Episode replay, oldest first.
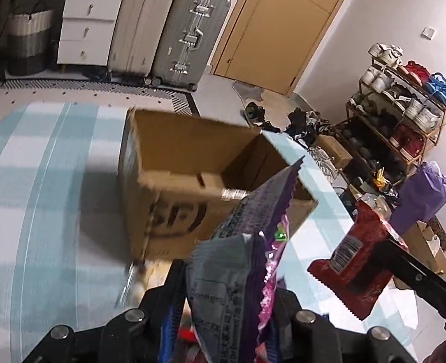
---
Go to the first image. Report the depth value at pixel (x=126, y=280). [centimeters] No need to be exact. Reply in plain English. 24 cm or so.
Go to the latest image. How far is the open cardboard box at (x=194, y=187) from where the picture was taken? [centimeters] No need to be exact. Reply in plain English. 22 cm, roughly.
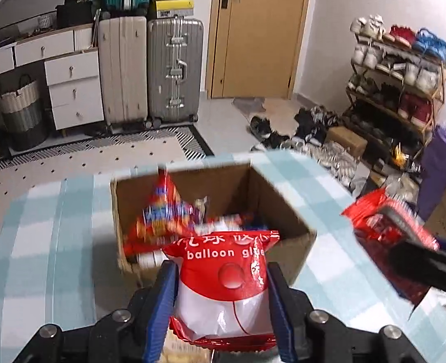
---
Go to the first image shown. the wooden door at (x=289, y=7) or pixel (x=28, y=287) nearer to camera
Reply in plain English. Pixel (x=28, y=287), by the look of it.
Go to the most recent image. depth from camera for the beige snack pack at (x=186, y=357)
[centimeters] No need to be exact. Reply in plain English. The camera is 23 cm from the beige snack pack at (x=186, y=357).
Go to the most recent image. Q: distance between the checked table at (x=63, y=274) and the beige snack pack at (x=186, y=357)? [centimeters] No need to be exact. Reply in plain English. Around 22 cm, point to point.
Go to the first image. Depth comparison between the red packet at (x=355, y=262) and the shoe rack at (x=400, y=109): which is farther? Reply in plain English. Probably the shoe rack.
